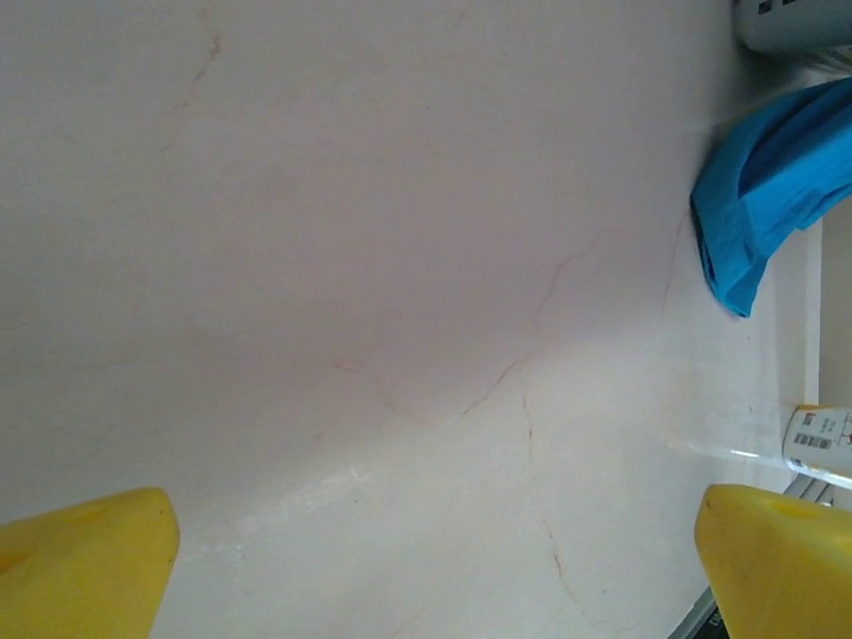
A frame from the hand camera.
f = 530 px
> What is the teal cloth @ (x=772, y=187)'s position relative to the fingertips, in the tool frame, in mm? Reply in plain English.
My fingers reach the teal cloth @ (x=772, y=187) once I move 205 millimetres to the right, 8 millimetres up and 248 millimetres forward.
